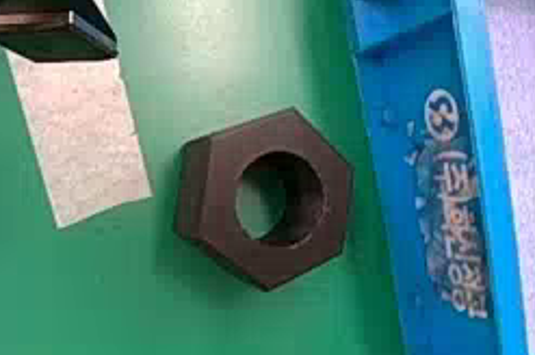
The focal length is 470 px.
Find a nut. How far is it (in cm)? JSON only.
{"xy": [278, 141], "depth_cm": 24.3}
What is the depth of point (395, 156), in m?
0.320
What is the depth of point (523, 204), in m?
0.398
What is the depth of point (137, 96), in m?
0.255
